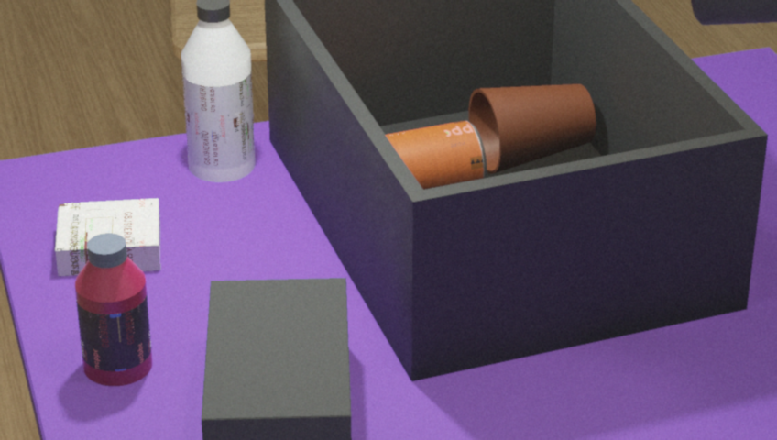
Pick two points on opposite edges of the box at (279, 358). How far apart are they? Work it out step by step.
Actual size ≈ 10.8 cm
Endpoints: (205, 358), (348, 358)
Size in the image = 348 − 205 = 143 px
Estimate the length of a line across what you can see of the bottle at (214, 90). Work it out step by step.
Actual size ≈ 6.1 cm
Endpoints: (184, 92), (251, 89)
Size in the image = √((251 − 184)² + (92 − 89)²) = 67 px
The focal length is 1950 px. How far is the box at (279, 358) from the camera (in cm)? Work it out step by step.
Distance = focal length × actual size / size in the image = 1950 × 10.8 / 143 = 147.3 cm
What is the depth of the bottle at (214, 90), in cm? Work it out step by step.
Distance = focal length × actual size / size in the image = 1950 × 6.1 / 67 = 177.5 cm
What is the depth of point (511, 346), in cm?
157.4
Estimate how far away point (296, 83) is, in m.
1.74
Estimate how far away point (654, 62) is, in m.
1.70
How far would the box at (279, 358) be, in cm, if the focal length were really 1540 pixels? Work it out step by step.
Distance = focal length × actual size / size in the image = 1540 × 10.8 / 143 = 116.3 cm
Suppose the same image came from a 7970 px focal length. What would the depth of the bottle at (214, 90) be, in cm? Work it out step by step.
Distance = focal length × actual size / size in the image = 7970 × 6.1 / 67 = 725.6 cm
